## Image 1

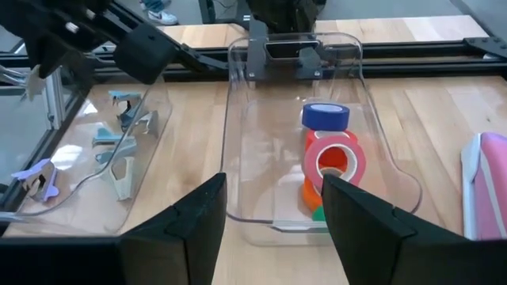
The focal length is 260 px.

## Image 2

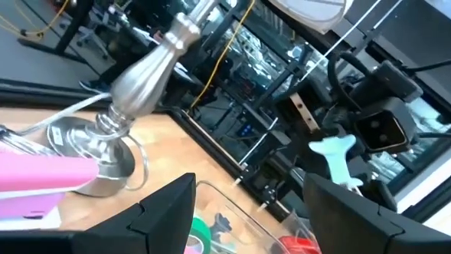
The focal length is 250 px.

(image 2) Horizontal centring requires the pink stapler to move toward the right.
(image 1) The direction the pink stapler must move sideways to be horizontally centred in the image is left.
